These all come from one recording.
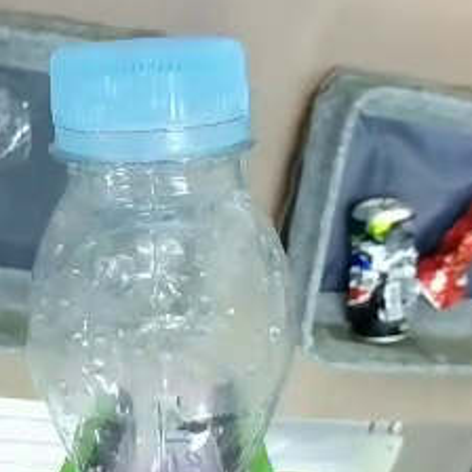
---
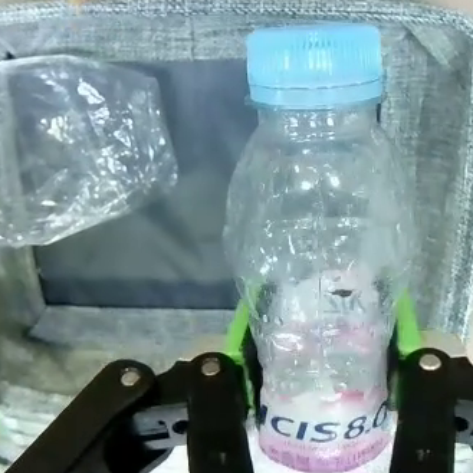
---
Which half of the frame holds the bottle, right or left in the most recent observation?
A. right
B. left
A. right
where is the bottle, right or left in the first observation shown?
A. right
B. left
B. left
